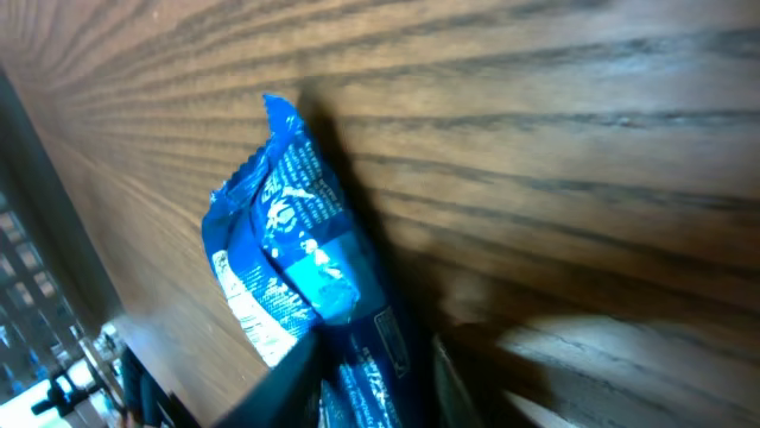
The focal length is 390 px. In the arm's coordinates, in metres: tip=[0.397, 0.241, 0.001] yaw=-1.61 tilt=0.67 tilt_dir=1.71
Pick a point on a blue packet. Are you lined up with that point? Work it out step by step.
Blue packet: pixel (302, 277)
Spot straight below the gripper: (375, 353)
Gap right in the image ~ -0.014 m
Gap up in the image ~ 0.022 m
Image right, in the arm's axes = (cos(yaw), sin(yaw)) = (cos(-1.61), sin(-1.61)) = (-0.039, -0.999)
Image up, in the arm's axes = (-sin(yaw), cos(yaw)) = (0.999, -0.039)
Move = gap right * image right + gap up * image up = -0.014 * (-0.039, -0.999) + 0.022 * (0.999, -0.039) = (0.023, 0.013) m
Goal = tip + move = (0.397, 0.241) + (0.023, 0.013) = (0.420, 0.254) m
Length of the move = sqrt(0.023**2 + 0.013**2) = 0.026 m
Lined up (within 0.02 m)? 0.026 >= 0.02, so no
